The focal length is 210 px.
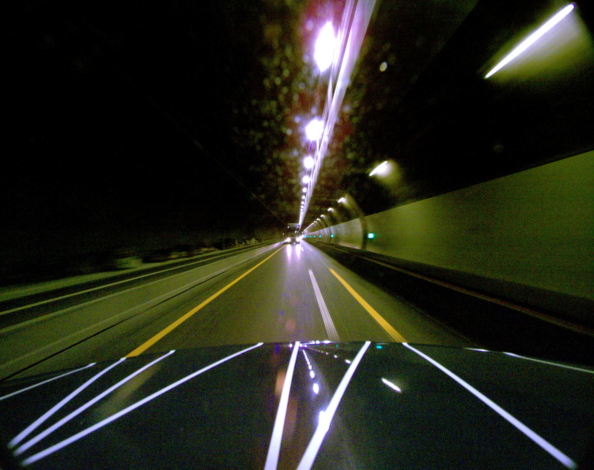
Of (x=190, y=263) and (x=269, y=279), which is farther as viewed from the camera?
(x=190, y=263)

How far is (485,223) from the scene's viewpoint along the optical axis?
6.72 metres

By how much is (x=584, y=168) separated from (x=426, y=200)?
5.06 m

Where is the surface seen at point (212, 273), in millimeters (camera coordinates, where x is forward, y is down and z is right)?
(8114, 1396, -3353)

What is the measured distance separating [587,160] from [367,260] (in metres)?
9.29

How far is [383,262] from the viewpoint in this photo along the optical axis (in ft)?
37.2

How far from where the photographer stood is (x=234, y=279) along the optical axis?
8.42 m

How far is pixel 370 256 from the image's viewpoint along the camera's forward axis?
14.4 m

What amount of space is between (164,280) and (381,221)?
13438 millimetres

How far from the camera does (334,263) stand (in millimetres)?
12178

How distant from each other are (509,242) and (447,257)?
97.1 inches

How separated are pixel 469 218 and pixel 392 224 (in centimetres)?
601

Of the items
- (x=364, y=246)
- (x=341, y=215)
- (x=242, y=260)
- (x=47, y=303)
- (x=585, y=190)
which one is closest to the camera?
(x=585, y=190)

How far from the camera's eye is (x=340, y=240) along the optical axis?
29.8m

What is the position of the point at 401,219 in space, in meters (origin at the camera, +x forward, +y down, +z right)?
(12.01, -1.05, 5.96)

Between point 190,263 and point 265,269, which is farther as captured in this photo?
point 190,263

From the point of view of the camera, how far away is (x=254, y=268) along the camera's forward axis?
36.3ft

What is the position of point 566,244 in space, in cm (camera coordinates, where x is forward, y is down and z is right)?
(471, 17, 606)

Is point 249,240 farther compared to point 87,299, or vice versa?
point 249,240

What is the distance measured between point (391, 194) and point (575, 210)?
7.75 meters

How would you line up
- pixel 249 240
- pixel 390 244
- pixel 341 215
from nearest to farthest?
1. pixel 390 244
2. pixel 341 215
3. pixel 249 240

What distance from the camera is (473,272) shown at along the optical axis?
703cm

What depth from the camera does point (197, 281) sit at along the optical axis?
7069 mm
